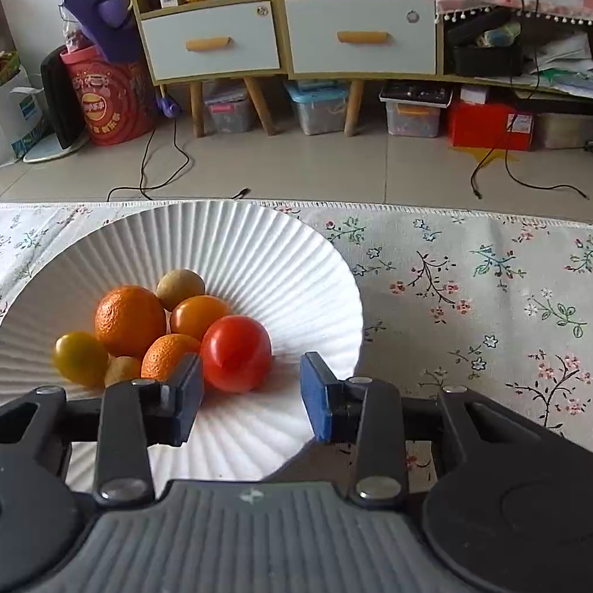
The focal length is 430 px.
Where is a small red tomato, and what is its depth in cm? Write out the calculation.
Position in the image: (235, 345)
Edges: (236, 315), (236, 392)
Size in pixels = 392 − 315 = 77 px
Actual size ≈ 3.6 cm
Distance = focal length × actual size / size in pixels = 430 × 3.6 / 77 = 20.1 cm
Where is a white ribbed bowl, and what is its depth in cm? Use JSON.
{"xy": [277, 272], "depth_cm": 25.0}
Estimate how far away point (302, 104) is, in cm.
109.9
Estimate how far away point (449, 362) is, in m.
0.217
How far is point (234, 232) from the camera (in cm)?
27.8
